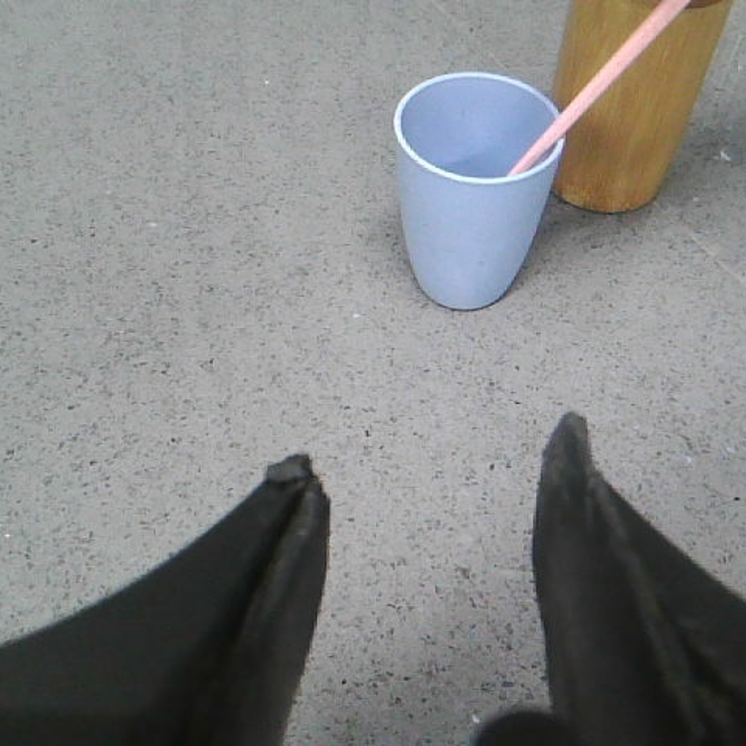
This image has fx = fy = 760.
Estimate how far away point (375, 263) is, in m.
0.438
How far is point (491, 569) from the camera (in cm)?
33.4
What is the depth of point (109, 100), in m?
0.514
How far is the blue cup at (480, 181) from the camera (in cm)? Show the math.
Real size ≈ 11.9 cm
Edge pixels: (475, 72), (487, 304)
Size in the image = √((487 - 475)² + (304 - 72)²) = 232 px
Distance = focal length × real size / size in the image = 760 × 11.9 / 232 = 39.0 cm
